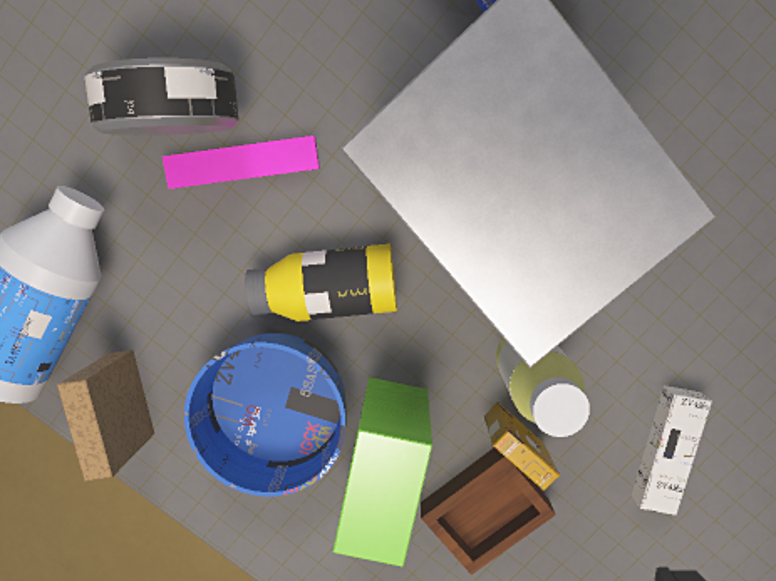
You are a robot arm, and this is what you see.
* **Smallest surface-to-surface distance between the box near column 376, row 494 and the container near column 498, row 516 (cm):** 1.6
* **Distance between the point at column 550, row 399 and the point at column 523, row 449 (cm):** 8.1
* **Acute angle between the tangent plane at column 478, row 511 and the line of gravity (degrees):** 90
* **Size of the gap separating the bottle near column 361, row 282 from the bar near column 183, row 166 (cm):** 5.3
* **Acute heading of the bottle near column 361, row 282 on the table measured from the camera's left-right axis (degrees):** 6
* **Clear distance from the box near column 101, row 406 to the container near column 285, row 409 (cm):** 4.1
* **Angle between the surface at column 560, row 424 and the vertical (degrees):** 90
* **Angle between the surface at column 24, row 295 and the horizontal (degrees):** 12
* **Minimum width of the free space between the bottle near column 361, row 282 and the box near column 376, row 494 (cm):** 4.9
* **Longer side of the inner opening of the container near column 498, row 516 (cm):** 6.0
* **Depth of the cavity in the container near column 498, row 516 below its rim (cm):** 1.9
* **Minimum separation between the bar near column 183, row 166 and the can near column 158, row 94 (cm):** 1.1
